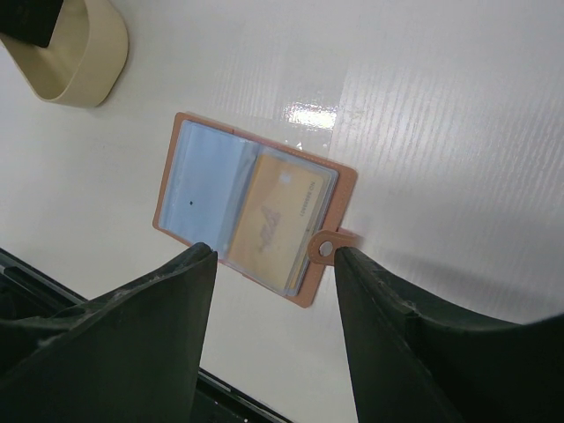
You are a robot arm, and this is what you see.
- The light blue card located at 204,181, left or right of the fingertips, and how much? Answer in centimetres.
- 5.9 centimeters to the left
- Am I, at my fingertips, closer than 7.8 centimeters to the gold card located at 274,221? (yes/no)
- no
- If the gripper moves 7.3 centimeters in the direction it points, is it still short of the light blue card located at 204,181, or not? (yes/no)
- yes
